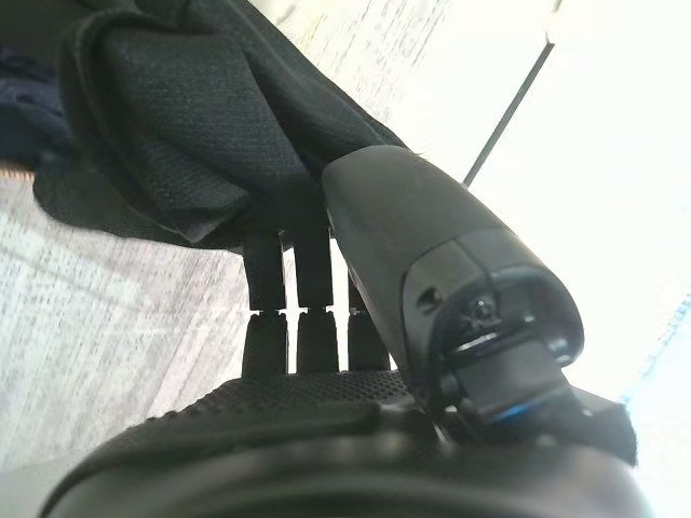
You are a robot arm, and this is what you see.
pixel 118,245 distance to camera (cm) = 87
